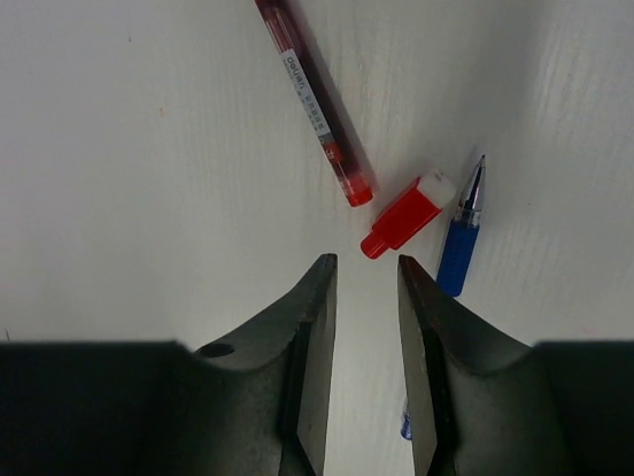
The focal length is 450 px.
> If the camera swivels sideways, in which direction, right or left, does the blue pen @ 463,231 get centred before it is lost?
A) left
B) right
B) right
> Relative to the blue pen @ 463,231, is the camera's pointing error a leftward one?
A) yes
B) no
A) yes
